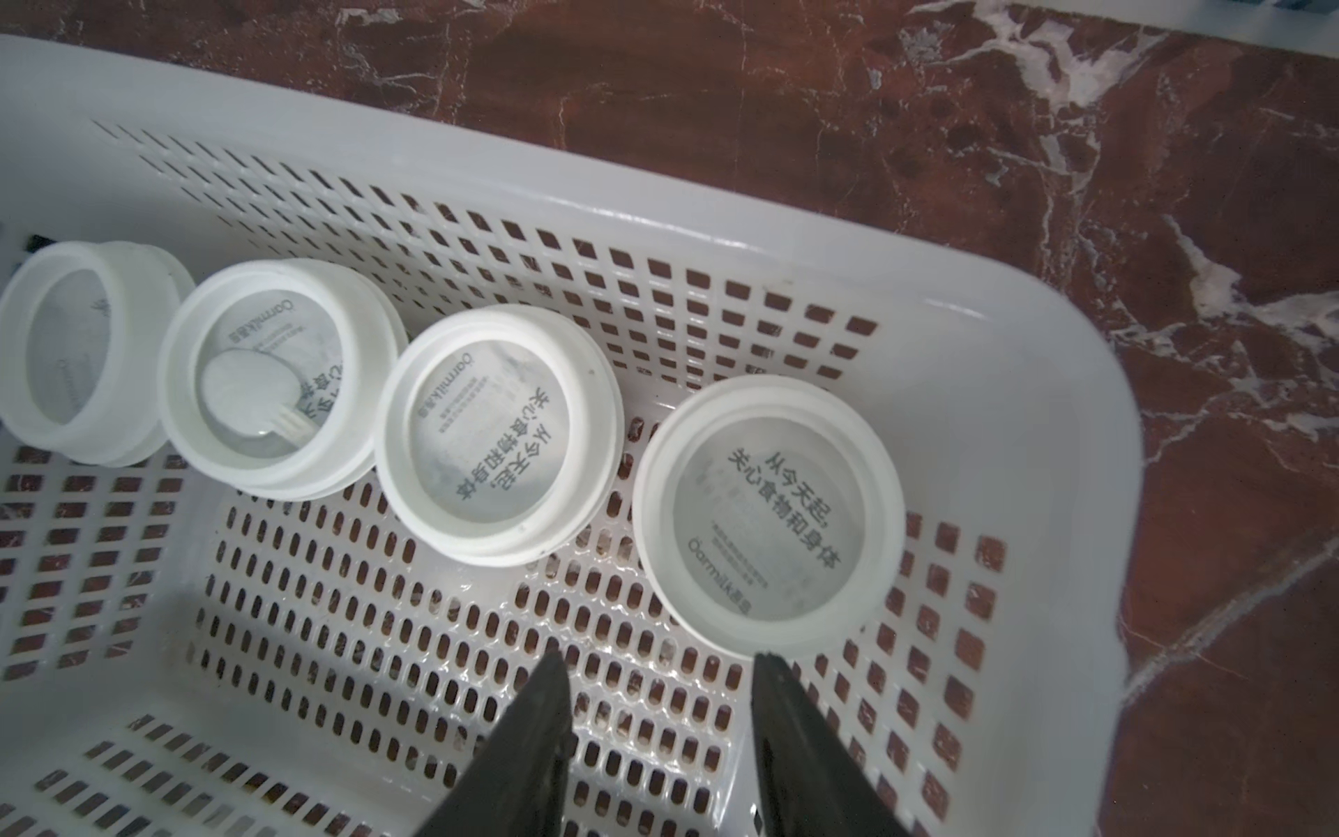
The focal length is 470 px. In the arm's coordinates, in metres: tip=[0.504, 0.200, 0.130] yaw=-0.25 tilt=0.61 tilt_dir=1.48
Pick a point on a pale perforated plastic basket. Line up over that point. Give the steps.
Pale perforated plastic basket: pixel (262, 672)
Where the gripper would land: (672, 635)
Gap right in the picture ≈ -0.200 m
Gap up in the picture ≈ -0.047 m
Picture right, in the arm's axes = (cos(yaw), sin(yaw)) = (cos(-0.25), sin(-0.25)) = (0.969, -0.247)
Picture up, in the arm's axes = (-sin(yaw), cos(yaw)) = (0.247, 0.969)
Move = gap right · picture right + gap up · picture up = -0.200 · (0.969, -0.247) + (-0.047) · (0.247, 0.969) = (-0.205, 0.004) m
New position = tip + move = (0.504, 0.200) + (-0.205, 0.004) = (0.299, 0.204) m
Length of the move = √((-0.205)² + 0.004²) = 0.205 m
Lined up before the move (within 0.02 m)? 0.205 ≥ 0.02, so no
